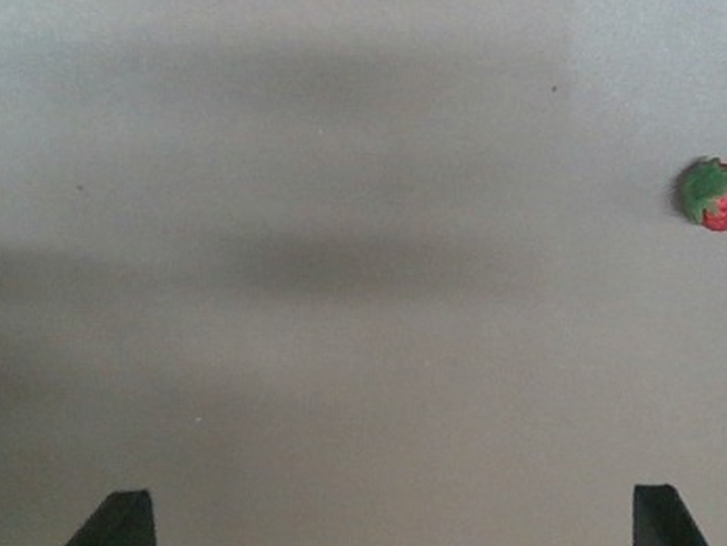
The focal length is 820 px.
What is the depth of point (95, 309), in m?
0.433
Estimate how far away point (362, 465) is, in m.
0.434
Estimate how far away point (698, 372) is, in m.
0.405
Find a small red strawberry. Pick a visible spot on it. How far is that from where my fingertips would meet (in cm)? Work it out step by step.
Where the fingertips would meet: at (395, 498), depth ≈ 16.4 cm
Small red strawberry: at (717, 190), depth ≈ 36.2 cm
Ahead = object depth - fingertip depth = 36.2 - 16.4 = 19.8 cm
Right of the fingertips ≈ 13.0 cm
Down from the fingertips ≈ -6.5 cm
Total distance = √(ahead² + right² + down²) = √(19.8² + 13.0² + (-6.5)²) = 24.6 cm
